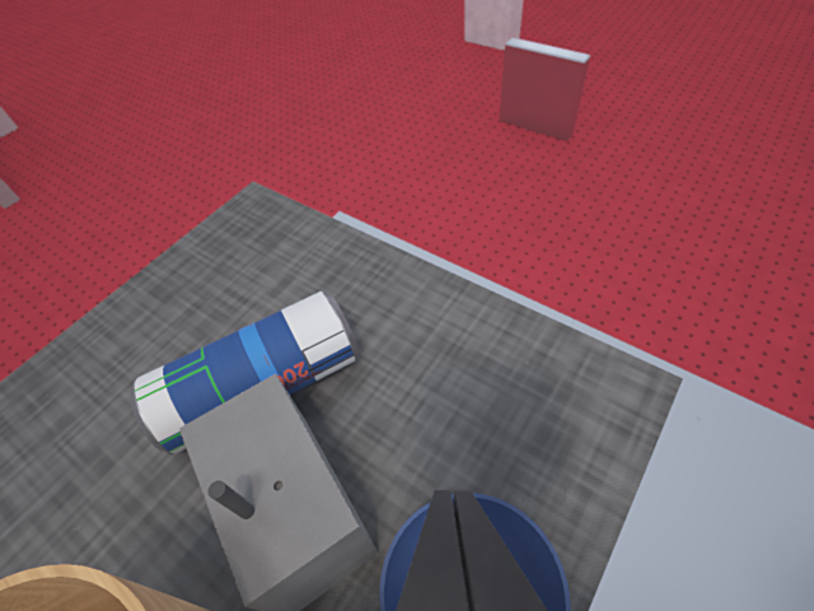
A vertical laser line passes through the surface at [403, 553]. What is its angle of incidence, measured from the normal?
60°.
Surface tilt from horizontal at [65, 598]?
87°.
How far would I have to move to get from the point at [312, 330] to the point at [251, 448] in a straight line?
8.5 cm.
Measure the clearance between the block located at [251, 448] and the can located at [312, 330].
1.3 cm.
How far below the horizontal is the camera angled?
53°.
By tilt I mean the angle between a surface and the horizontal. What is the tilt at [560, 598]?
68°.
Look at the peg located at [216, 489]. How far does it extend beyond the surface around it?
3.5 cm.
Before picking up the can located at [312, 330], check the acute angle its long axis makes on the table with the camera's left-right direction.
29°.
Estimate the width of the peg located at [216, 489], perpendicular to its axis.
0.7 cm.
